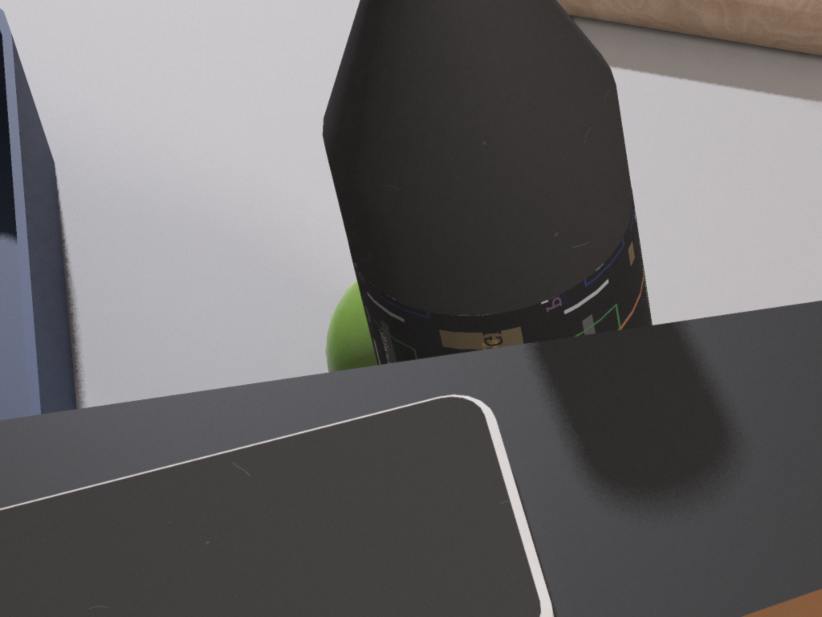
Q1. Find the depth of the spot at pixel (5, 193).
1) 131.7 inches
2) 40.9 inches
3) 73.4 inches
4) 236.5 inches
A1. 2

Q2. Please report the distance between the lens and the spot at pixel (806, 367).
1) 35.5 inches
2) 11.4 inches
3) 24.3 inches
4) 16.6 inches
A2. 3

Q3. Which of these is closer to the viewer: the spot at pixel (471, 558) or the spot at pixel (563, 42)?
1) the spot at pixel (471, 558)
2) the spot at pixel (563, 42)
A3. 1

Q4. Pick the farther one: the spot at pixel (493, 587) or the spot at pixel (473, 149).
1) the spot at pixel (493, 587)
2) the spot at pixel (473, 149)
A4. 2

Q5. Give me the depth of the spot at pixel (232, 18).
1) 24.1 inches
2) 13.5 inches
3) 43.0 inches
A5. 3

